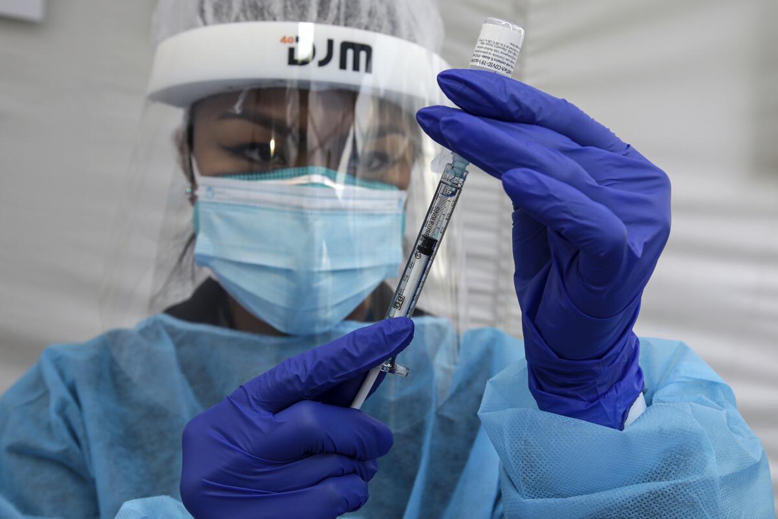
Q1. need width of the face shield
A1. approximately 222 millimeters

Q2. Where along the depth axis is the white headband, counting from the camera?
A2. approximately 635 millimeters

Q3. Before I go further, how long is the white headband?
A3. approximately 180 millimeters

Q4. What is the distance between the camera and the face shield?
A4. approximately 649 millimeters

